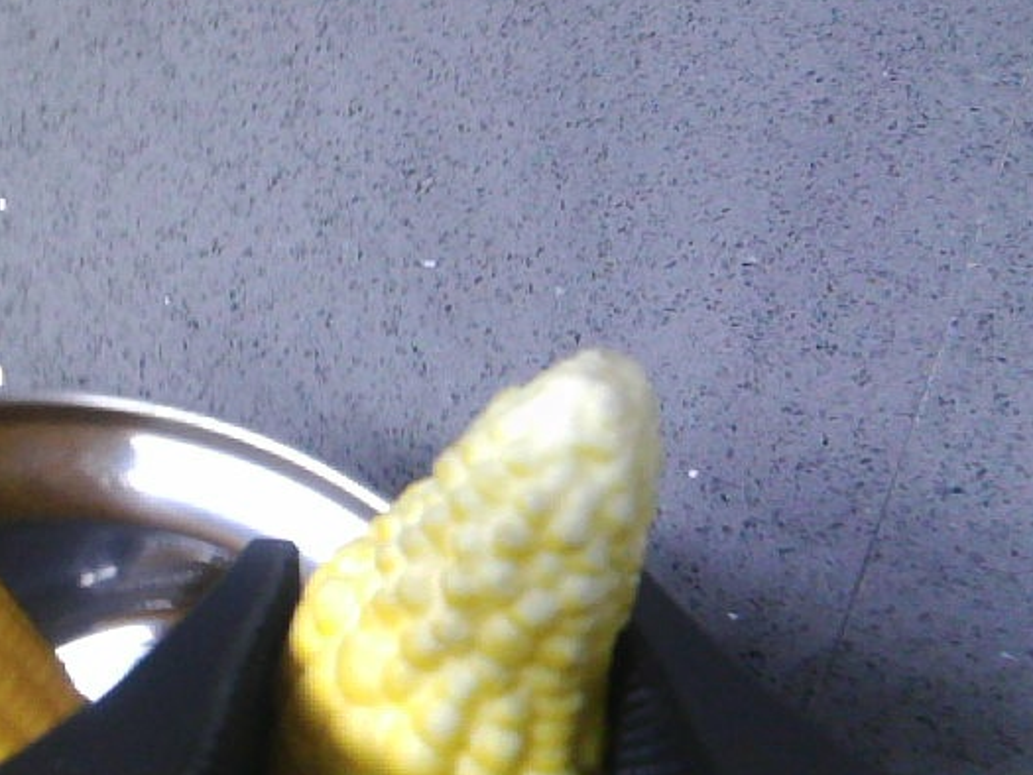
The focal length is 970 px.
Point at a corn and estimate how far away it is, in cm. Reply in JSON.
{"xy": [441, 732], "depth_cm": 9.1}
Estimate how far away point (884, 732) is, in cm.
25.5
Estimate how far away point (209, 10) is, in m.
0.39
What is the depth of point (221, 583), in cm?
10.2
